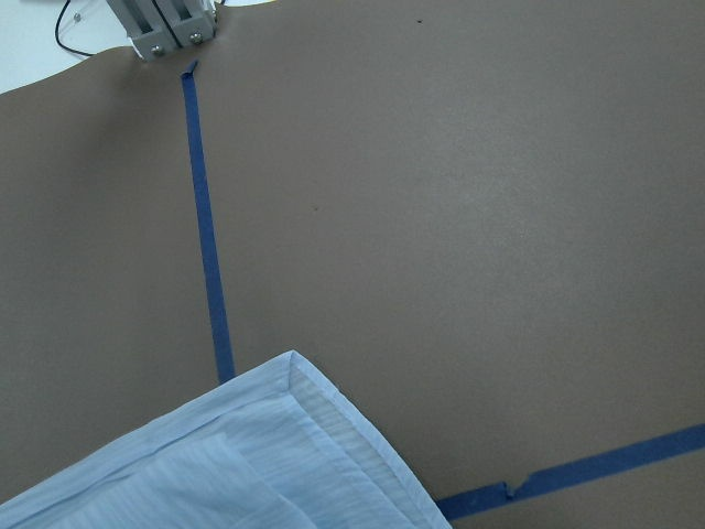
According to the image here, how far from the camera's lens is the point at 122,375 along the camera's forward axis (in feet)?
0.995

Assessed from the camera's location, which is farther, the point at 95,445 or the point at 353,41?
the point at 353,41

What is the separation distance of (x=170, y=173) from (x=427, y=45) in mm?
211

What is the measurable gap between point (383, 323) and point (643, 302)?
0.137m

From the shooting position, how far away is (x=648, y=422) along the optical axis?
0.790ft

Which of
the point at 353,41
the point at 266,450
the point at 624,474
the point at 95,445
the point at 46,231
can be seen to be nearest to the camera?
the point at 624,474

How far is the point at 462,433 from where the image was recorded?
254 mm

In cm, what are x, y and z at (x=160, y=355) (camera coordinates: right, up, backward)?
(-11.6, -5.5, -30.4)

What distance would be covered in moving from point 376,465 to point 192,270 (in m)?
0.167

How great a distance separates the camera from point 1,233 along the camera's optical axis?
371mm

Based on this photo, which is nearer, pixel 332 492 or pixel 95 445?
pixel 332 492

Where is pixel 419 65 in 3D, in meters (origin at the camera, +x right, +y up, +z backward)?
(0.047, 0.143, -0.369)

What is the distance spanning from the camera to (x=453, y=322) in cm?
28.1

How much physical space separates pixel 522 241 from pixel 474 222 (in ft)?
0.100

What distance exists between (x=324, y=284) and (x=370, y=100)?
5.66 inches

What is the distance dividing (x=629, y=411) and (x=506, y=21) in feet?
0.920

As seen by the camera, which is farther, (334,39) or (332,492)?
(334,39)

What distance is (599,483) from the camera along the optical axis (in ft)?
0.767

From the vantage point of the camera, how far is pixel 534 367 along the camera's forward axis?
0.263 m

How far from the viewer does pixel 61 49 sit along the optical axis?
24.90 inches

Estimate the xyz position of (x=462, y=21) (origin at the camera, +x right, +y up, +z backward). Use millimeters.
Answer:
(81, 181, -381)

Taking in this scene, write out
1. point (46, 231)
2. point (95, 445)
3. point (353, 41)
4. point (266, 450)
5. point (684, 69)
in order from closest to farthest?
1. point (266, 450)
2. point (95, 445)
3. point (684, 69)
4. point (46, 231)
5. point (353, 41)

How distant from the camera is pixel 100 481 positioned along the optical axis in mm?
275
